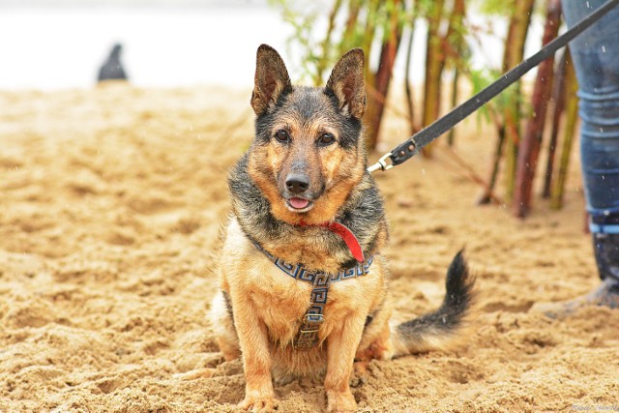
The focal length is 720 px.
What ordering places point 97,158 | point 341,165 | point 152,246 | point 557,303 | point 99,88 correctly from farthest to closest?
point 99,88, point 97,158, point 152,246, point 557,303, point 341,165

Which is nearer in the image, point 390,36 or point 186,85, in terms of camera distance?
point 390,36

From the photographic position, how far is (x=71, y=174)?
6074 mm

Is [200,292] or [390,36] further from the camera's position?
[390,36]

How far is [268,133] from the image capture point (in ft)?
10.1

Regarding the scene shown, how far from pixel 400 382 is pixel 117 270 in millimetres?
2189

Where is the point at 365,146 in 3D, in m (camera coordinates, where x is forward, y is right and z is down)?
(3.24, 0.25, -0.27)

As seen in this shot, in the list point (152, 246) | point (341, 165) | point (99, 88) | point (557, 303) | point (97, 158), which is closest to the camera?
point (341, 165)

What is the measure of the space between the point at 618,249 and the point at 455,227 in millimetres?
1770

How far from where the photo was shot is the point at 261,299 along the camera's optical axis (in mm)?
3000

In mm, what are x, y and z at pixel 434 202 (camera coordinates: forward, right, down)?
(6090, 1058, -33)

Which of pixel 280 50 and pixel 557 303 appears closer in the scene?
pixel 557 303

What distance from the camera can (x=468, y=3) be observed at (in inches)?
258

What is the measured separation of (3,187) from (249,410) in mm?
3624

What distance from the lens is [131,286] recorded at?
4.49 metres

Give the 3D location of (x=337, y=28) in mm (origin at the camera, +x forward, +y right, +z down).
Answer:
(6082, 233, -1501)

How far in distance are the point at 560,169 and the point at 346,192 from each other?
308 centimetres

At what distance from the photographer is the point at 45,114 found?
7578 mm

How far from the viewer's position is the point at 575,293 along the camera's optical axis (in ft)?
14.9

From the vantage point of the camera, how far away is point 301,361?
3.31 meters

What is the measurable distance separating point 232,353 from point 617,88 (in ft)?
7.76

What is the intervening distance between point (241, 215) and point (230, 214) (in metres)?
0.22

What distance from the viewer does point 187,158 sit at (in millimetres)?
6645
